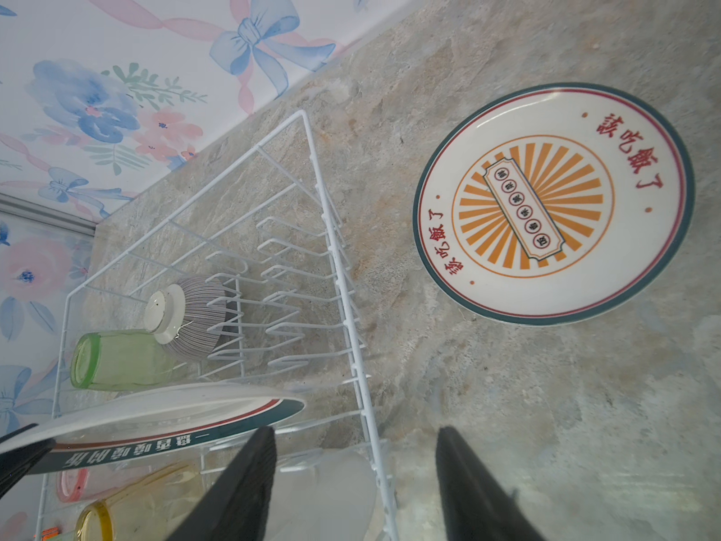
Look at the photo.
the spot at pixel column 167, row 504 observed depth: 0.32 m
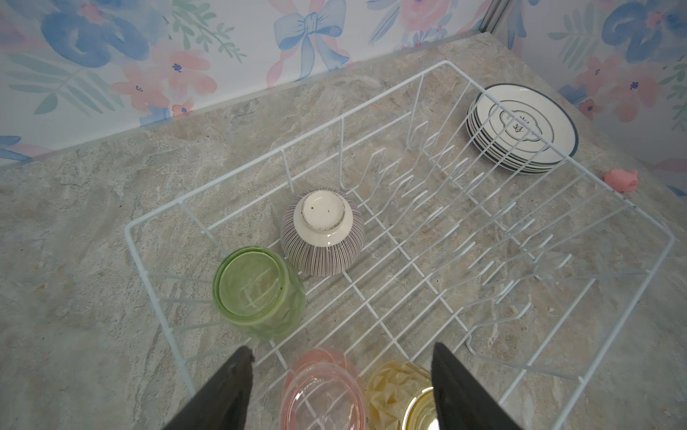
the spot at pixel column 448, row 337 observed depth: 0.31 m
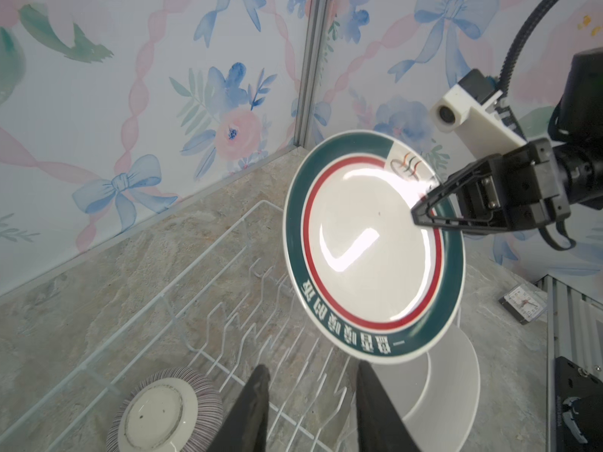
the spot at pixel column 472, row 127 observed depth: 0.25 m
